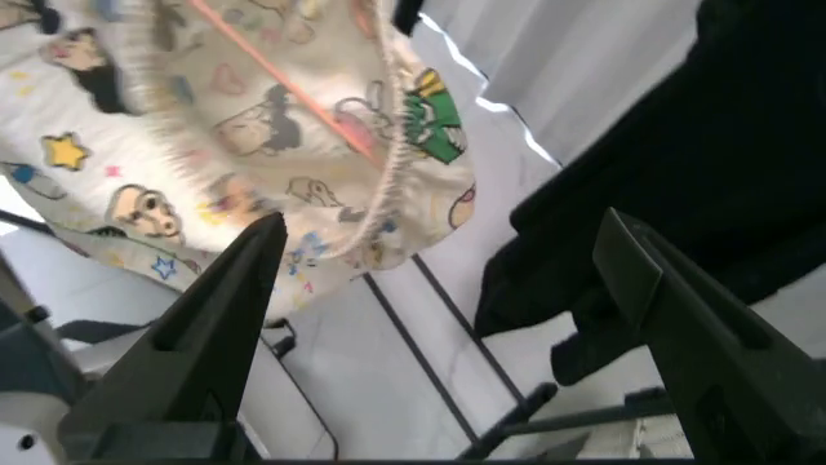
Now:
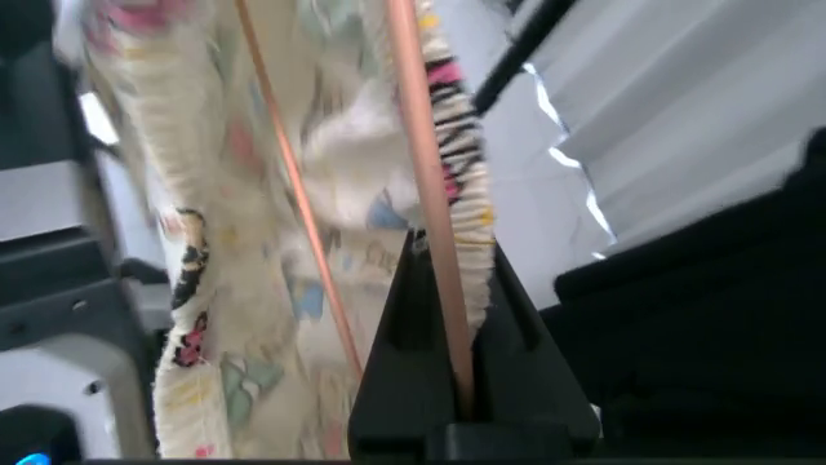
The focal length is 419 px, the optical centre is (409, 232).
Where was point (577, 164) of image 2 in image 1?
[506, 107]
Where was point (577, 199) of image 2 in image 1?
[516, 140]
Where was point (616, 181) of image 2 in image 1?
[545, 112]
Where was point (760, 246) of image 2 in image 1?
[679, 115]
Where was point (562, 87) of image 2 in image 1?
[469, 38]
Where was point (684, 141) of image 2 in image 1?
[596, 55]
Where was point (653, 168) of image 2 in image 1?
[575, 89]
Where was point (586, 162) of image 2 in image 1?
[513, 103]
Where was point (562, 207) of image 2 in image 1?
[503, 151]
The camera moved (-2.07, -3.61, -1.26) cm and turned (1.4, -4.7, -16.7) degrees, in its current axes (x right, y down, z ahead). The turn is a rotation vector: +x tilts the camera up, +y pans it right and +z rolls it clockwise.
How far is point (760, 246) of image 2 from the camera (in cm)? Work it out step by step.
Match in image 1: (679, 115)
Lens distortion: too large to triangulate
Depth by eye: about 43.4 cm
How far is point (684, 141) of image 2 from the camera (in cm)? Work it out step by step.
Match in image 1: (596, 55)
Lens distortion: small
Corrected for the turn = (596, 55) rotated by (-1.4, 4.7, 16.7) degrees = (681, 127)
Disparity in y = 127 - 141 = -14 px
Pixels from centre = 127 - 232 = -105 px
Depth = (focal length * move down - pixels from centre * move ahead) / disparity = (419 * (-3.61) - (-105) * (-1.26)) / (-14) = (-1512.59 - 132.3) / (-14) = -1644.89 / (-14) = 117.5 cm
